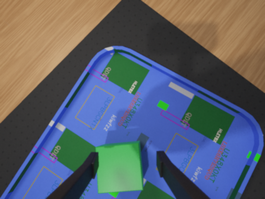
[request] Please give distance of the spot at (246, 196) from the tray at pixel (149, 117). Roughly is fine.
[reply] Approximately 14 cm
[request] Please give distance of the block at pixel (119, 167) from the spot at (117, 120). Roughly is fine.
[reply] Approximately 7 cm
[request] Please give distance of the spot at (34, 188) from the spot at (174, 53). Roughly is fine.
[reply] Approximately 25 cm
